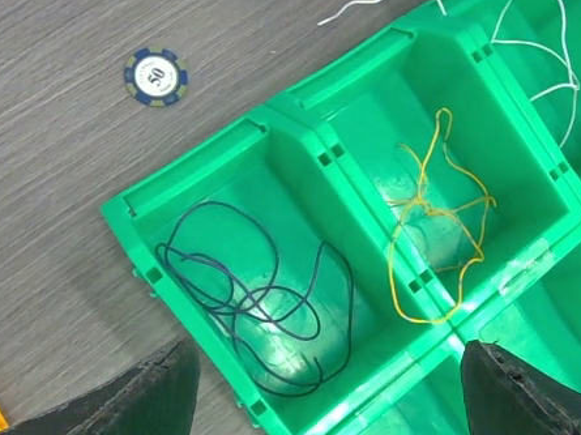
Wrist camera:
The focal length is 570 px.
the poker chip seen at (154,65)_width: 4.0 centimetres
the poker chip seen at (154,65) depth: 37.2 centimetres
